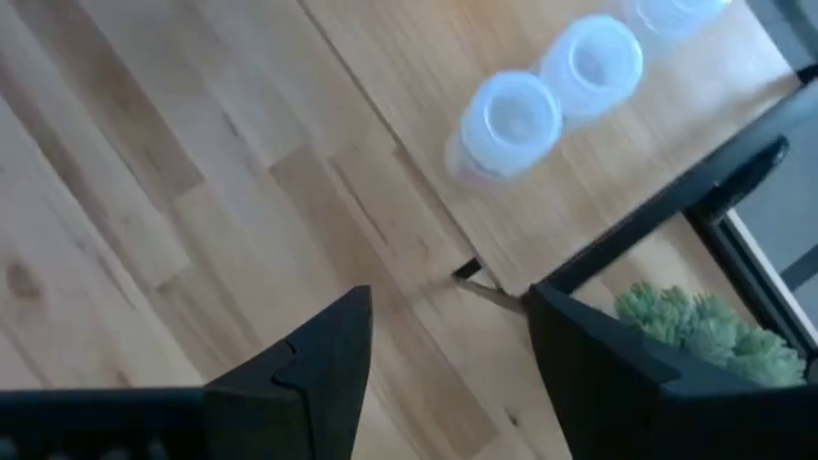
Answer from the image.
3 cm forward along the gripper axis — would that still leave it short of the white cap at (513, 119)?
yep
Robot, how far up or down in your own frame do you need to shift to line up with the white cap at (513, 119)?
Looks like 4.1 cm up.
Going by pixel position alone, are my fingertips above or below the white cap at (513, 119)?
The fingertips appear below the white cap at (513, 119) in the shot.
